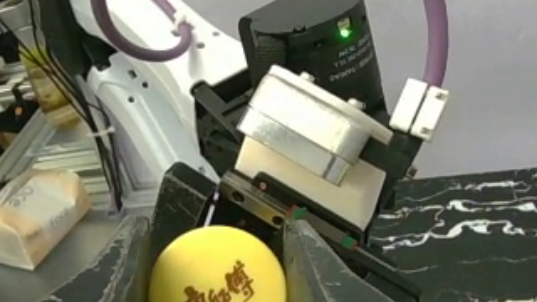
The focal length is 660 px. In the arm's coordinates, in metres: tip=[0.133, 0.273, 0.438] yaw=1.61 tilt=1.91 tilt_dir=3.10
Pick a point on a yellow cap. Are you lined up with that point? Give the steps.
Yellow cap: at (218, 301)
Where the gripper would land, going straight down: below the image
Error right in the image ≈ 0.000 m
Error up in the image ≈ -0.024 m (measured in the arm's xy plane; from this camera angle, the point appears above the landing spot)
Image right, in the arm's axes = (cos(yaw), sin(yaw)) = (cos(1.61), sin(1.61)) = (-0.039, 0.999)
Image up, in the arm's axes = (-sin(yaw), cos(yaw)) = (-0.999, -0.039)
Move = error right * image right + error up * image up = 0.000 * (-0.039, 0.999) + (-0.024) * (-0.999, -0.039) = (0.024, 0.001) m
Target = tip + move = (0.133, 0.273) + (0.024, 0.001) = (0.157, 0.274) m
Length of the move = sqrt(0.024^2 + 0.001^2) = 0.024 m
Lined up (within 0.02 m)? 0.024 >= 0.02, so no
